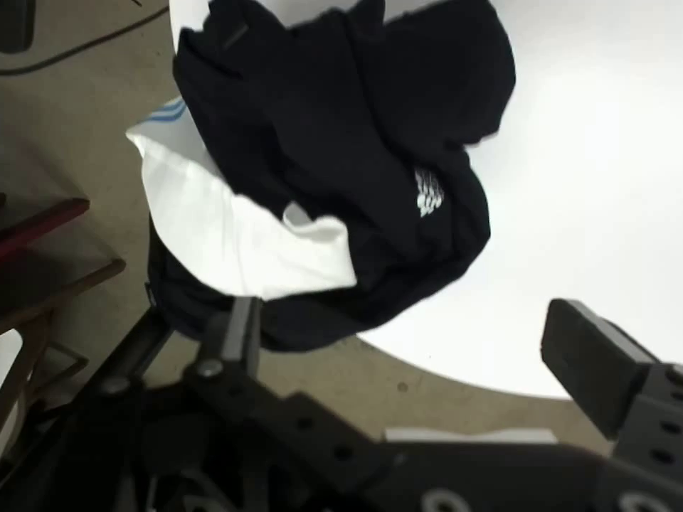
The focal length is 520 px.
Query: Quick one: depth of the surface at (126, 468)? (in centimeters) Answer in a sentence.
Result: In camera coordinates, the surface at (126, 468) has a depth of 8.3 centimeters.
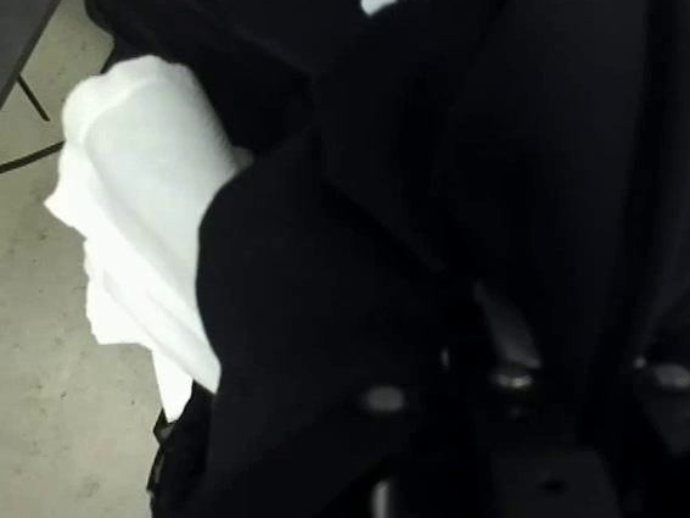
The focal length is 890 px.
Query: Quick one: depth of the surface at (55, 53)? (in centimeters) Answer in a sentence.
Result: In camera coordinates, the surface at (55, 53) has a depth of 135.6 centimeters.
